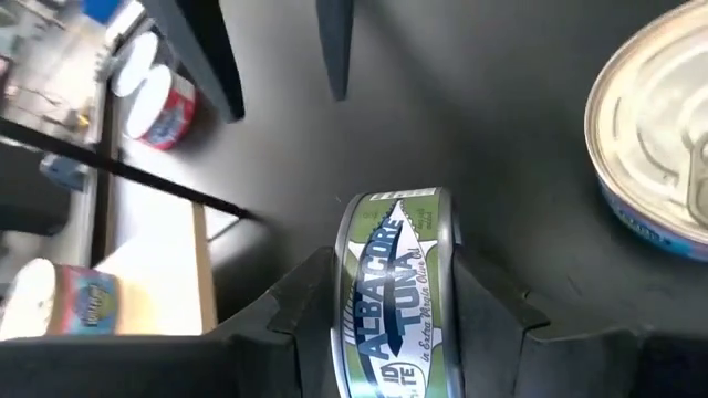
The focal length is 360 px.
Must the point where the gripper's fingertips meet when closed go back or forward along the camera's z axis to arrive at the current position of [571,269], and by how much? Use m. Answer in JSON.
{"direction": "forward", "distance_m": 0.042}

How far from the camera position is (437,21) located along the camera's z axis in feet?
0.763

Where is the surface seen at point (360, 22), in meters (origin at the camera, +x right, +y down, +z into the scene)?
(0.003, -0.139, 0.275)

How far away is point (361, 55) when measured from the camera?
0.263 meters

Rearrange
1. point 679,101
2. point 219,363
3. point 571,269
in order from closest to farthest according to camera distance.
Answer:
1. point 219,363
2. point 679,101
3. point 571,269

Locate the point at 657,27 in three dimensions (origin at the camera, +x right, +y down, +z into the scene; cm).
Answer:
(10.1, -5.9, 11.9)

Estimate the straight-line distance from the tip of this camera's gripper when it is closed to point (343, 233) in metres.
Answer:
0.017

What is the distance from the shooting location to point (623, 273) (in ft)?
0.464

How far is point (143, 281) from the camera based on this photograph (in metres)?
0.253

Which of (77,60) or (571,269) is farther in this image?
(77,60)

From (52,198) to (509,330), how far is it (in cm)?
350.4

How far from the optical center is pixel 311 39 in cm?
30.3

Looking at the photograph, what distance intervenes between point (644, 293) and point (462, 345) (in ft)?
0.323

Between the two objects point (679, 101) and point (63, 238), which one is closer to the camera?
point (679, 101)

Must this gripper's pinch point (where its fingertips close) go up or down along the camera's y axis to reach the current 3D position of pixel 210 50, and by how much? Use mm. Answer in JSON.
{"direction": "up", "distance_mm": 73}

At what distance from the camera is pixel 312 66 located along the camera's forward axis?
0.953 feet

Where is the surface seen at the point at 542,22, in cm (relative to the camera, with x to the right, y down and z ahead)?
(10.1, -9.8, 19.2)

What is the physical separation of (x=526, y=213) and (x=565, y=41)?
9.3 centimetres

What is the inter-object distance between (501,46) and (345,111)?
107mm

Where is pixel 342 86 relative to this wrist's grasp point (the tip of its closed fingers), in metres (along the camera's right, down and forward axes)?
(-0.015, -0.061, 0.018)

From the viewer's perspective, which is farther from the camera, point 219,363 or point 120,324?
point 120,324

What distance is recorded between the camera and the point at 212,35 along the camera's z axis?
0.126 m

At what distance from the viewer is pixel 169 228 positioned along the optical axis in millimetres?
254

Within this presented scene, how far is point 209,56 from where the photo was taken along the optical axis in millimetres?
126

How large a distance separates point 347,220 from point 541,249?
0.098 meters

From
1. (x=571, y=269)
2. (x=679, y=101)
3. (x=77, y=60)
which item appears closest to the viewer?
(x=679, y=101)

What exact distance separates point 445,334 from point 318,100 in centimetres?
22.0
